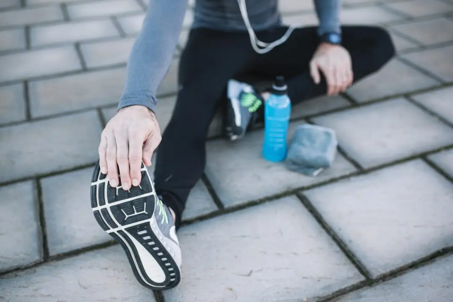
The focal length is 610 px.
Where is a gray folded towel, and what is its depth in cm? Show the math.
Position in the image: (311, 149)
Edges: (292, 170), (330, 129)
Apparent size = √((330 - 292)² + (170 - 129)²) = 56 px
True size ≈ 14.9 cm
Distance from the camera = focal length · true size / apparent size = 610 · 14.9 / 56 = 162.3 cm
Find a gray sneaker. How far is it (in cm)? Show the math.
Position in the image: (139, 228)
Edges: (97, 162), (175, 285)
Apparent size = √((175 - 97)² + (285 - 162)²) = 146 px
True size ≈ 29.8 cm
Distance from the camera = focal length · true size / apparent size = 610 · 29.8 / 146 = 124.5 cm
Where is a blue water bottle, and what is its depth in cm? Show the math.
Position in the image: (276, 121)
Edges: (273, 160), (279, 76)
Apparent size = √((279 - 273)² + (160 - 76)²) = 84 px
True size ≈ 22.1 cm
Distance from the camera = focal length · true size / apparent size = 610 · 22.1 / 84 = 160.5 cm
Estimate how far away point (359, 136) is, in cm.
172.5
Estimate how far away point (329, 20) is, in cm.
178.3
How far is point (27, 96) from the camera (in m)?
1.95
